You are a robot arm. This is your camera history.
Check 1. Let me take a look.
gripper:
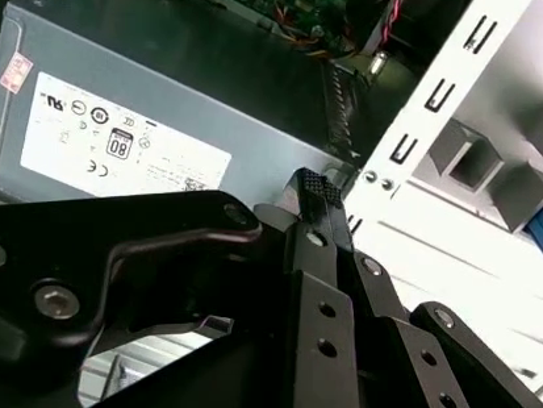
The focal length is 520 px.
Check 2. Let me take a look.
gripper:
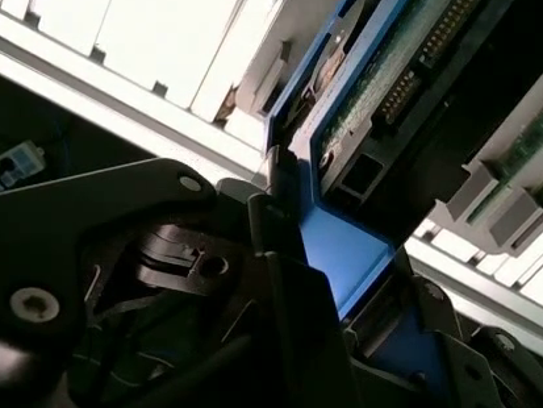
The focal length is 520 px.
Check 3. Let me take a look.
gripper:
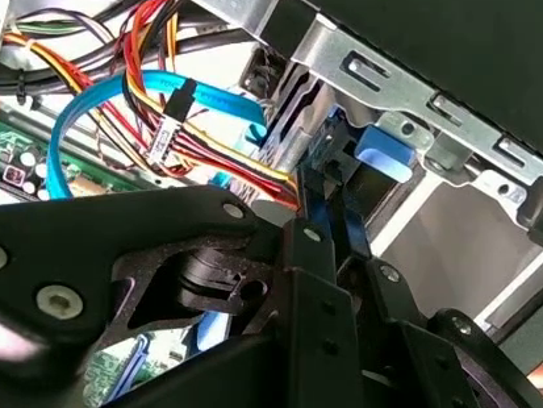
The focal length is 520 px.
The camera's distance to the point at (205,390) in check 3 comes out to 0.074 m.
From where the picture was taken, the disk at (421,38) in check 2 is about 0.122 m away.
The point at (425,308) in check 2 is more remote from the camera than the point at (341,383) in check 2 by 0.040 m.
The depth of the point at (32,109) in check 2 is 1.210 m.
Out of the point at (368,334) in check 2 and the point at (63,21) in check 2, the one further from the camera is the point at (63,21) in check 2.
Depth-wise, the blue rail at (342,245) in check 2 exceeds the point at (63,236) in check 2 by 0.046 m.
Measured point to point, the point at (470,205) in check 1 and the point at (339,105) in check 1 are 0.177 m apart.
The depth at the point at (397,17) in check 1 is 0.183 m.
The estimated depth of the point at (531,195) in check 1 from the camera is 0.349 m.
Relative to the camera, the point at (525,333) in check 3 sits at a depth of 0.160 m.
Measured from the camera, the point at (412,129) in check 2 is 0.119 m away.
